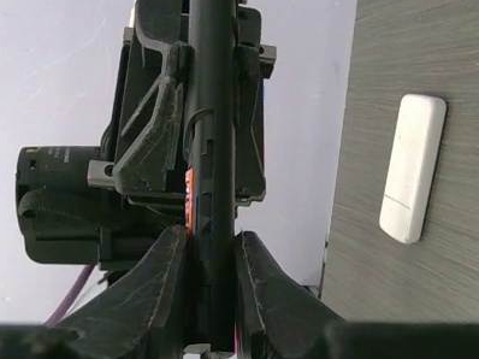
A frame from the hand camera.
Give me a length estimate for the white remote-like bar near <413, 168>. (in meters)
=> 0.135
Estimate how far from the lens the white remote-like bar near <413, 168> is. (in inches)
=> 18.5
